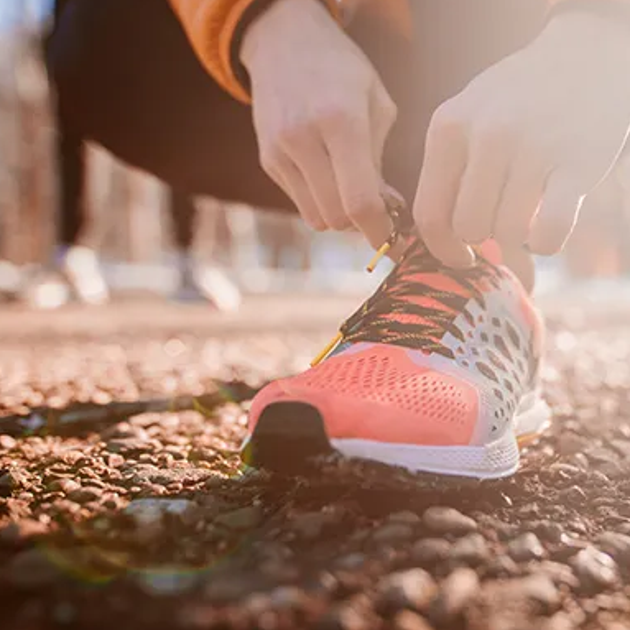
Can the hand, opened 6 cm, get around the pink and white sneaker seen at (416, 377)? no
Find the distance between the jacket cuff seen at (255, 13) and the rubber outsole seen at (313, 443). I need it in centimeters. about 23.8 cm
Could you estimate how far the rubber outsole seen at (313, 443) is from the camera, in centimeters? about 42.1 cm
